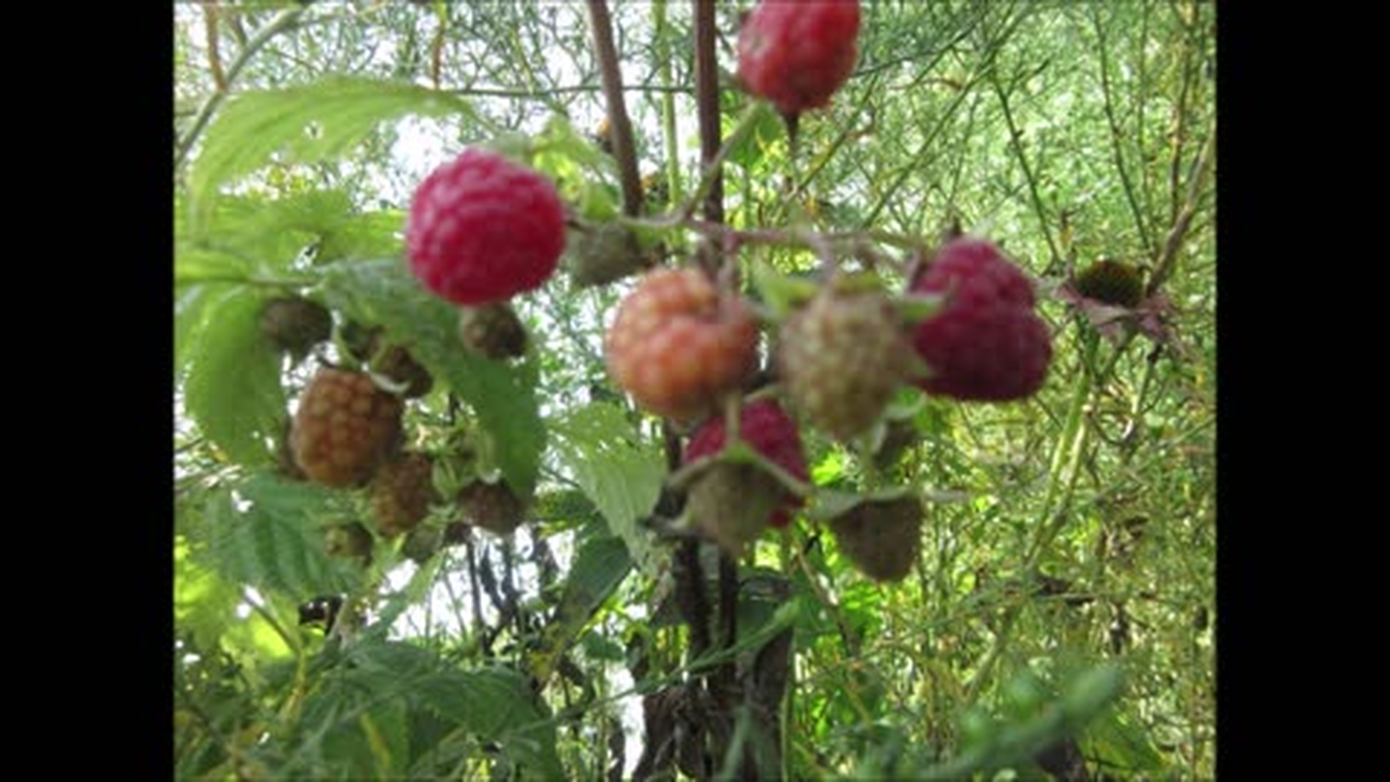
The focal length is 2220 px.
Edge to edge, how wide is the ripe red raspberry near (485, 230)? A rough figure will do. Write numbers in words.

two centimetres

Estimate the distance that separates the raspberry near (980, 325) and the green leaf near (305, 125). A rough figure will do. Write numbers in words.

eleven centimetres

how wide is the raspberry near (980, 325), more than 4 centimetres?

no

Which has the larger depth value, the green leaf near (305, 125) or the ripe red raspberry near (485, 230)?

the green leaf

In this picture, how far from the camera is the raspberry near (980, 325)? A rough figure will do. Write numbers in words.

twenty-six centimetres

